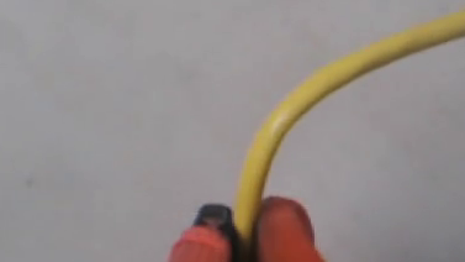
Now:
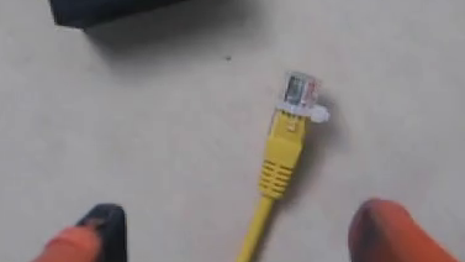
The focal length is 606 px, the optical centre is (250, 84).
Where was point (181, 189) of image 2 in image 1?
out of view
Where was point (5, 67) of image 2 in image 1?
out of view
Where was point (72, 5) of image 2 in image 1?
out of view
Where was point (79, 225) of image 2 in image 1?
on the gripper
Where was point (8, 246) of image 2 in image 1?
out of view
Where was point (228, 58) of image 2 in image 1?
out of view
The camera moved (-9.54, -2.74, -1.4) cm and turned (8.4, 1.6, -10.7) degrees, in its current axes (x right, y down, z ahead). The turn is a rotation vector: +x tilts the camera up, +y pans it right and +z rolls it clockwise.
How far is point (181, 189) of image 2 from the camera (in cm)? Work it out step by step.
Same point in image 1: out of view, so can't triangulate
Estimated depth ~ 19.9 cm
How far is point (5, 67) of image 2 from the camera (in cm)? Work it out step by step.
Same point in image 1: out of view, so can't triangulate
Estimated depth ~ 20.1 cm
